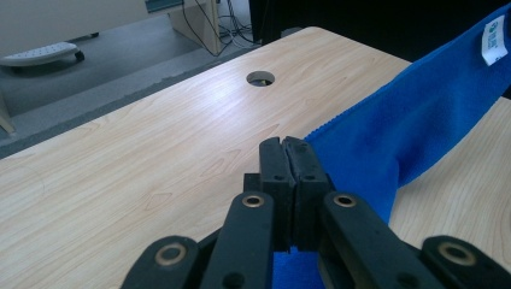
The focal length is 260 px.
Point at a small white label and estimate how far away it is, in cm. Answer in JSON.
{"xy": [494, 51], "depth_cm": 19.5}
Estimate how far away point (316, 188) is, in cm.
6.9
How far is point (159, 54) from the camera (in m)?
1.677
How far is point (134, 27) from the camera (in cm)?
196.0
